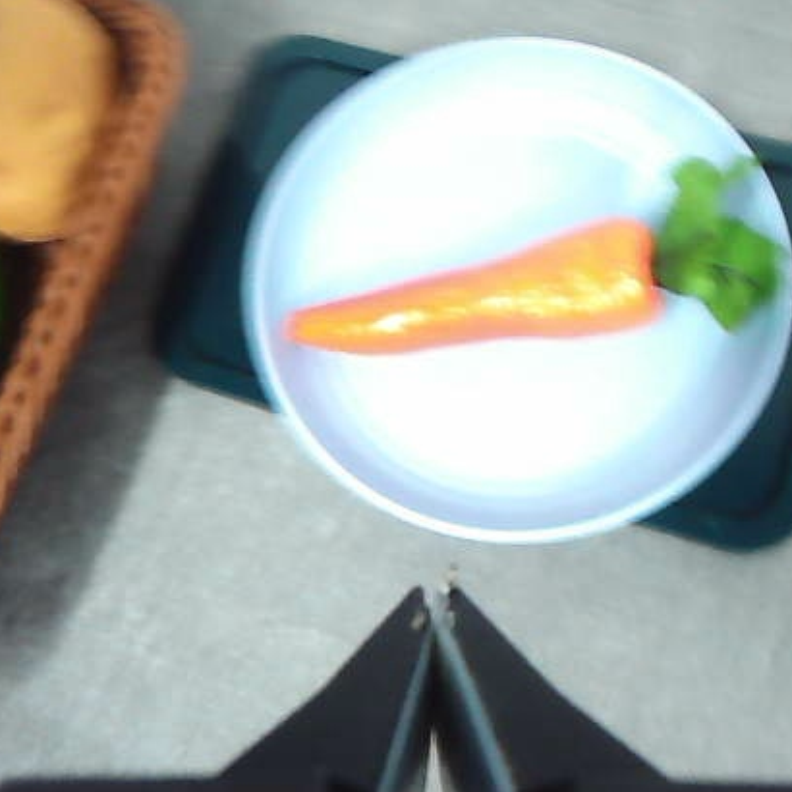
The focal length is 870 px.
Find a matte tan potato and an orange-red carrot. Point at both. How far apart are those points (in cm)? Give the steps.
Matte tan potato: pixel (26, 76), depth ≈ 30.0 cm
Orange-red carrot: pixel (584, 281), depth ≈ 30.2 cm
Offset in the image plane ≈ 20.4 cm
Depth offset = 30.2 - 30.0 = 0.2 cm
Straight-line distance = √(offset in the image plane² + depth offset²) = √(20.4² + 0.2²) = 20.4 cm
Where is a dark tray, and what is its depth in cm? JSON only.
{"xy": [752, 503], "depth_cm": 31.5}
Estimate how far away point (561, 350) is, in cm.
33.3
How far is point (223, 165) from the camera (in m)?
0.369
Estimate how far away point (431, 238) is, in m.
0.346
